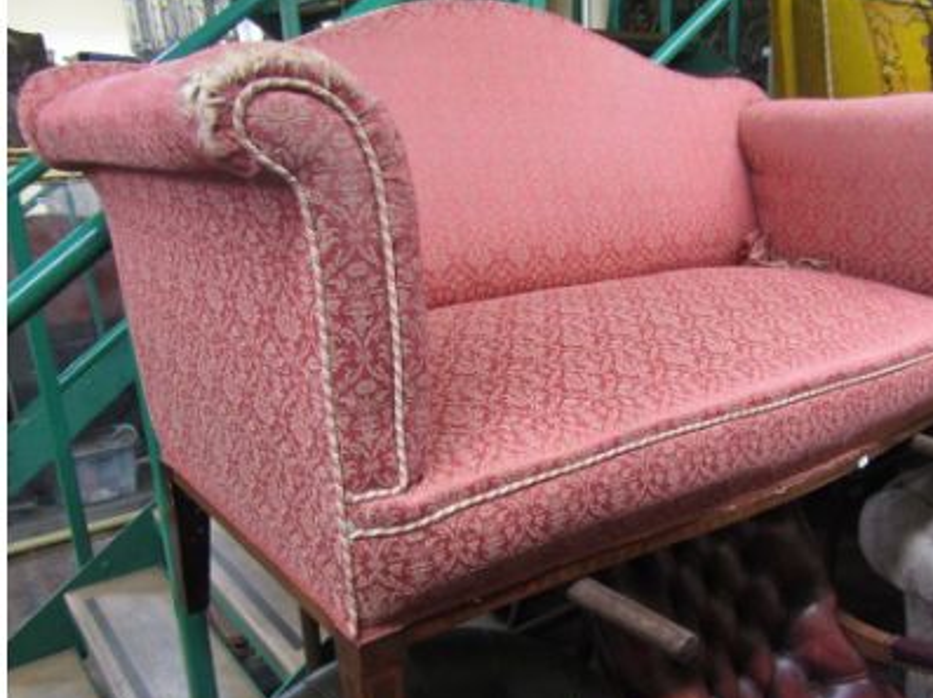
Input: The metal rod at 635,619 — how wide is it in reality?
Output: The metal rod at 635,619: about 0.04m.
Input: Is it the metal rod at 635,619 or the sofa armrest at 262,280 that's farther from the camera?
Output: The metal rod is further.
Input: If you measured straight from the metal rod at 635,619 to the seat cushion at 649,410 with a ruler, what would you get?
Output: Close to 0.28m.
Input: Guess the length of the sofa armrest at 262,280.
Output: It's 0.66m long.
